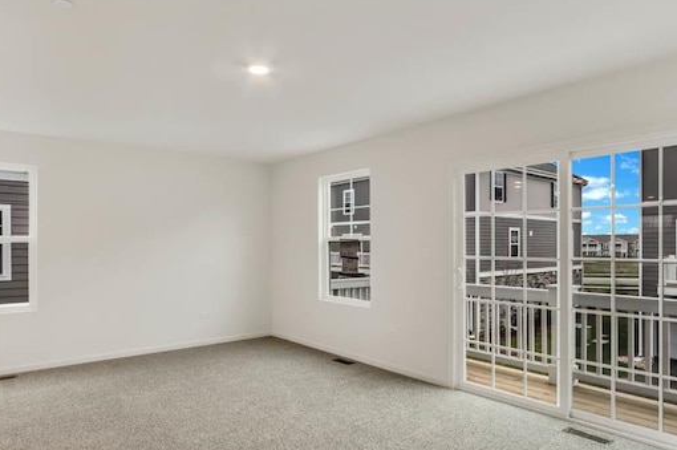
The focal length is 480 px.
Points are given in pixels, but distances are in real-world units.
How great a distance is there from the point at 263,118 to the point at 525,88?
7.61 feet

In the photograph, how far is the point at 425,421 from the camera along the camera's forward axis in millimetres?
3667

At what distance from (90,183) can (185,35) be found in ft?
11.3

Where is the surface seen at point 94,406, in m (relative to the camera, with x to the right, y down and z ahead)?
(-2.07, 1.54, 3.96)

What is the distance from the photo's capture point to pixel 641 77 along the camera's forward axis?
3.33 m

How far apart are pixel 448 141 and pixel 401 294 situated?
1641mm

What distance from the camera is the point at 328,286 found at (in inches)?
247

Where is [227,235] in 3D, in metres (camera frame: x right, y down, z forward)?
(-1.55, 0.15, 6.61)

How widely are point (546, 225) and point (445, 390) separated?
1756 mm

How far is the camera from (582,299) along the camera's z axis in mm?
3749

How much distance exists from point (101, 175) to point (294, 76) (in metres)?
3.29

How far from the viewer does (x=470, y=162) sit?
4.41m

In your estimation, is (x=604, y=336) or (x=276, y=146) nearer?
(x=604, y=336)

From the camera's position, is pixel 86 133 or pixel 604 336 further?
pixel 86 133

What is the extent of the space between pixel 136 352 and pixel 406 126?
4.17 meters

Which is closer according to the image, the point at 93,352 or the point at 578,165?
the point at 578,165

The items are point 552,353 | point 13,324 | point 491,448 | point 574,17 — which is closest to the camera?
point 574,17

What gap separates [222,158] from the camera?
6569mm

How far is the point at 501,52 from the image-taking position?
9.99 ft

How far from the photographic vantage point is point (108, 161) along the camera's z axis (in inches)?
221

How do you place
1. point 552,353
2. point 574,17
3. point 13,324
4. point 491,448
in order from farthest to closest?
point 13,324 > point 552,353 > point 491,448 > point 574,17

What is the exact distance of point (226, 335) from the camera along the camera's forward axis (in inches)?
257

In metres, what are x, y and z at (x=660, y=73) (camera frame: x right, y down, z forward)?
(2.14, -1.01, 3.25)
